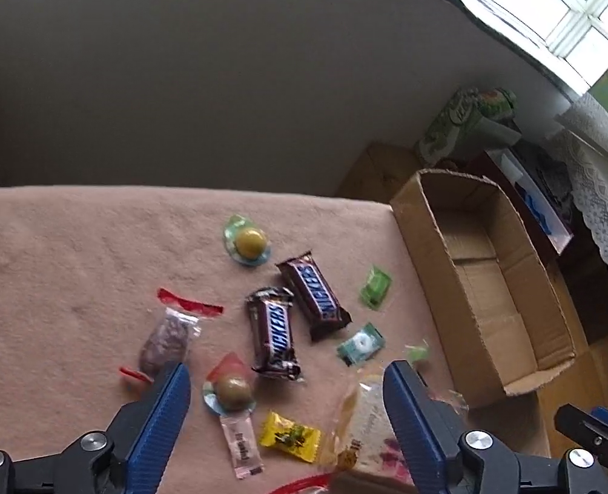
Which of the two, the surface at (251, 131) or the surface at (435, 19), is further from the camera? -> The farther one is the surface at (251, 131).
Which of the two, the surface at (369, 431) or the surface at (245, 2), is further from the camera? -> The farther one is the surface at (245, 2).
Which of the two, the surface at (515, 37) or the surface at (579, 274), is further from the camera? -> The farther one is the surface at (579, 274).
